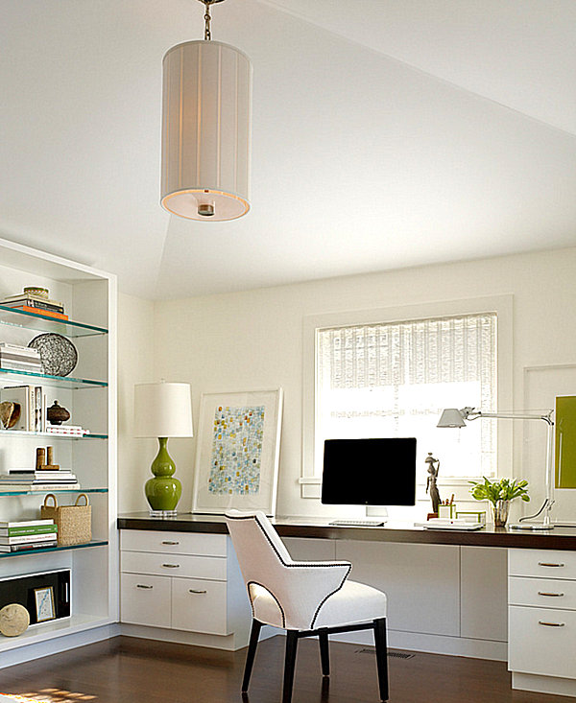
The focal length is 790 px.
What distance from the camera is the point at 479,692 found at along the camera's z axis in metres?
3.92

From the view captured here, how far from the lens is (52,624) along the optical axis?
4.78 meters

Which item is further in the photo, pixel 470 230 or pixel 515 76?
pixel 470 230

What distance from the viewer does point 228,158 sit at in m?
2.52

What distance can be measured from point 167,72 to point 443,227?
7.83 feet

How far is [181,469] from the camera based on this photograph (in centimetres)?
591

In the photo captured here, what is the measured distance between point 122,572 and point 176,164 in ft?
11.0

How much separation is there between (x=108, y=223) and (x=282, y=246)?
43.1 inches

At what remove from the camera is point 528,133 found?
3846 mm

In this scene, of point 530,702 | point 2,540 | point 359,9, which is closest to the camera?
point 359,9

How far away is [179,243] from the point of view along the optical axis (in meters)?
5.29

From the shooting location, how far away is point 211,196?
2.60m

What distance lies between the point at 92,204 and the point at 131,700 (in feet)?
8.88

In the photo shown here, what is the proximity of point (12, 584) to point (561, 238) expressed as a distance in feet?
12.4

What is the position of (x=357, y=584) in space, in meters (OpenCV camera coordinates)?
(0.35, 1.19, 4.03)

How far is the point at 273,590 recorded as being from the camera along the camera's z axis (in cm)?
368

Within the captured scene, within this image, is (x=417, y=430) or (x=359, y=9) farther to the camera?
(x=417, y=430)

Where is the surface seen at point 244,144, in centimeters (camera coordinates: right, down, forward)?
(-14, -68, 261)

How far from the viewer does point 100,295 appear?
207 inches

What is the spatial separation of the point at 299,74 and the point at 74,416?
9.14ft

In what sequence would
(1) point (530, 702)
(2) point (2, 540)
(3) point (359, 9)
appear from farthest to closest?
1. (2) point (2, 540)
2. (1) point (530, 702)
3. (3) point (359, 9)

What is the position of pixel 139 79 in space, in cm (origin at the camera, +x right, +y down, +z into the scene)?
(-71, -131, 379)
